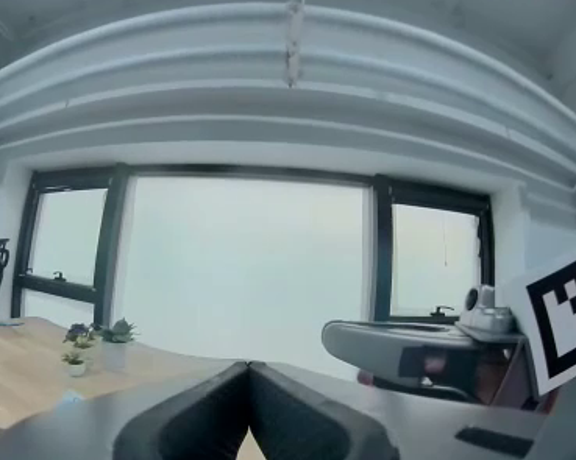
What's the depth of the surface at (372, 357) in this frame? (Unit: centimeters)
That's 13.7 centimeters.
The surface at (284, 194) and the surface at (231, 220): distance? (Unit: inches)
It's about 14.3 inches.
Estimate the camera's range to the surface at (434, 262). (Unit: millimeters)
The surface at (434, 262) sits about 1426 millimeters away.
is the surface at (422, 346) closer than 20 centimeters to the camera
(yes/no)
Yes.
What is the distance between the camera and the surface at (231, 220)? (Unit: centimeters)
It's 138.9 centimeters away.
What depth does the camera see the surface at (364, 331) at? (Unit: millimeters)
The camera is 149 millimeters from the surface at (364, 331).
